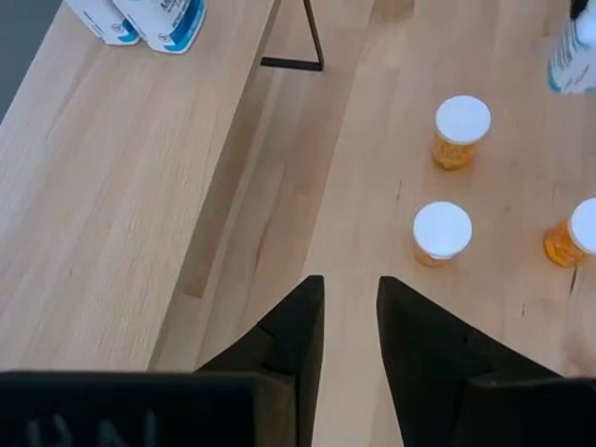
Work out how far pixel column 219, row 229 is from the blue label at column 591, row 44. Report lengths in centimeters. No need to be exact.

35 cm.

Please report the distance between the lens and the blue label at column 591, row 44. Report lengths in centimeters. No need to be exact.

27 cm.

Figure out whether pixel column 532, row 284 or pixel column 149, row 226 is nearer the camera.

Pixel column 149, row 226.

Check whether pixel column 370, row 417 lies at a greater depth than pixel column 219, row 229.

No.

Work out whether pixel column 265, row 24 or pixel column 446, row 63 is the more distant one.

Pixel column 446, row 63.

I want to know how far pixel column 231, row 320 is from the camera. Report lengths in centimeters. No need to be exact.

39 cm.

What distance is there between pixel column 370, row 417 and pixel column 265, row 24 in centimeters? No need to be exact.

33 cm.

